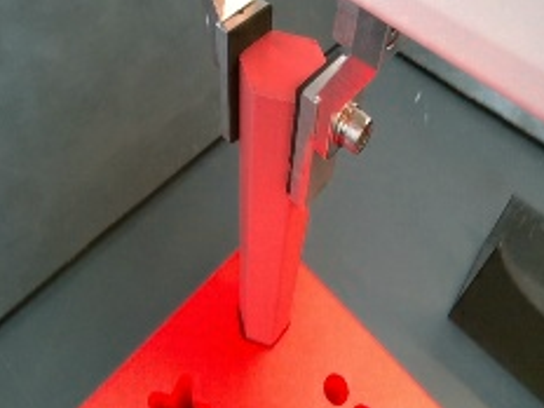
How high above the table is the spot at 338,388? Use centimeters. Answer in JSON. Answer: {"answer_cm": 4.1}
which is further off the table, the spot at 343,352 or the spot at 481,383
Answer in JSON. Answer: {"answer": "spot at 343,352"}
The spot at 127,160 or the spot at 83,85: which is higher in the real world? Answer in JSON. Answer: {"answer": "spot at 83,85"}
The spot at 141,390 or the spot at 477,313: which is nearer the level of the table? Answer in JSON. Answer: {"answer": "spot at 477,313"}
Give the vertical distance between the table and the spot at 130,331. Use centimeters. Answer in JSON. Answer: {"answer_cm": 0.0}
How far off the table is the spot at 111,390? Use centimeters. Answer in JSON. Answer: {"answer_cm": 4.9}
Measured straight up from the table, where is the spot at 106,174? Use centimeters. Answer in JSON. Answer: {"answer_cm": 3.1}
